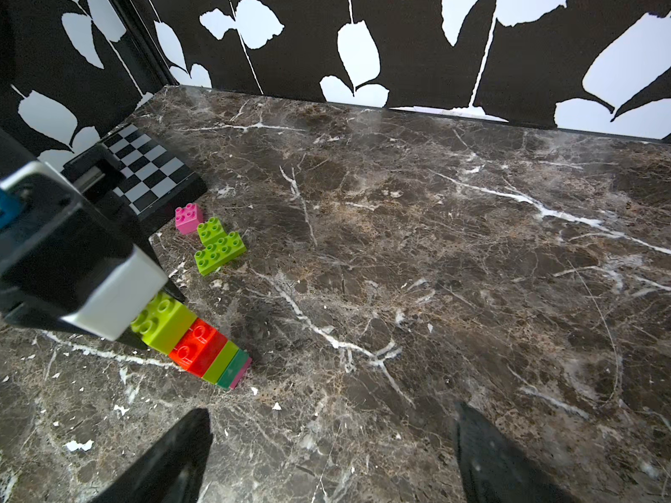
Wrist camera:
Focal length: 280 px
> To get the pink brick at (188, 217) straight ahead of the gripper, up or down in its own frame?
Down.
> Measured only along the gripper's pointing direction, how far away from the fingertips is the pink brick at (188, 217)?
31.7 centimetres.
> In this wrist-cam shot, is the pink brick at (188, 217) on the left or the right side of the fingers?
Left.
